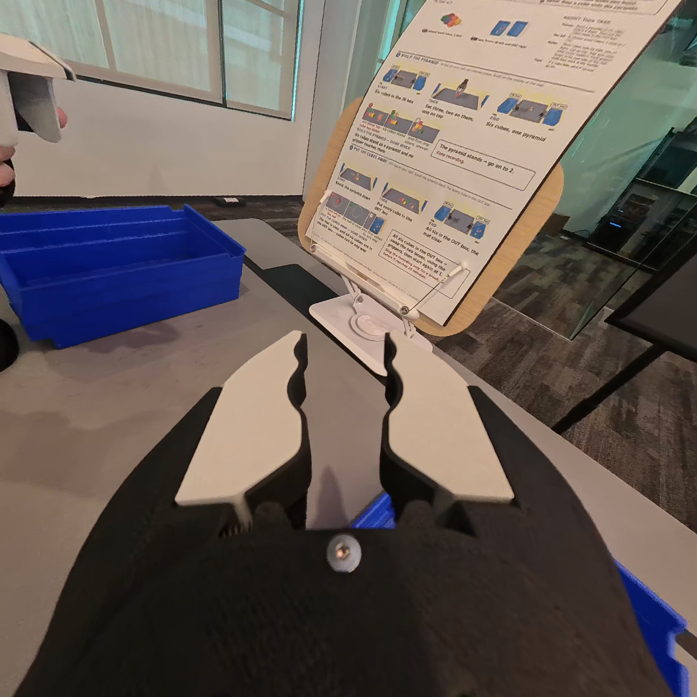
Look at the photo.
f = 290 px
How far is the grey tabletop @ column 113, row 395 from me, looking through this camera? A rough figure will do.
358 mm or so.
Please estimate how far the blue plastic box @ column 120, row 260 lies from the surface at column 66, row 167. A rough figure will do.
Straight line: 2420 mm.
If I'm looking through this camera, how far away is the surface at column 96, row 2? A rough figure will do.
Close to 1778 mm.
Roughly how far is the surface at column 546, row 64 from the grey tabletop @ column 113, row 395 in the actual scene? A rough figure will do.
approx 631 mm
